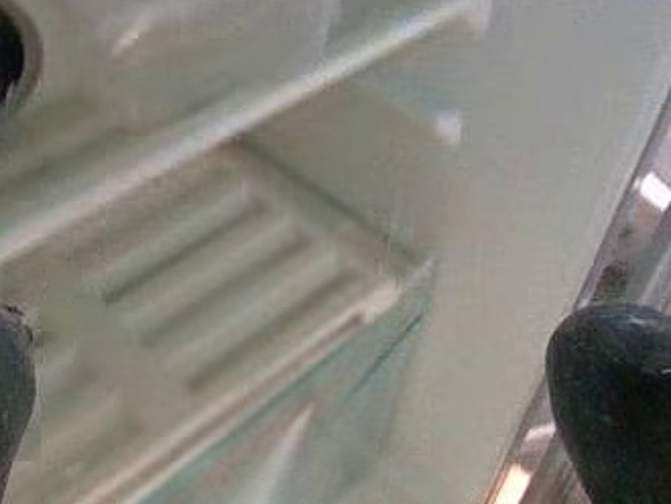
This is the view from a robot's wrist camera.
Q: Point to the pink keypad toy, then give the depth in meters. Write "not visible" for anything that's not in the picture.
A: not visible
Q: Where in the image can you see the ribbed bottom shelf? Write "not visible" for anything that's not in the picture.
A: column 218, row 287
